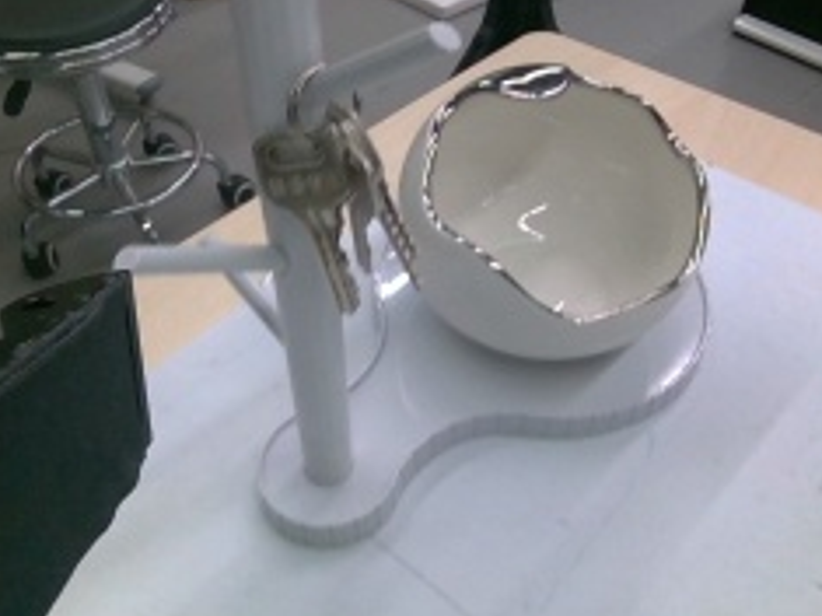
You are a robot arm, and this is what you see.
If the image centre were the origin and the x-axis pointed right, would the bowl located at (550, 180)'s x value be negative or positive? positive
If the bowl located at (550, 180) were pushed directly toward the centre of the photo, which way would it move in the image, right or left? left
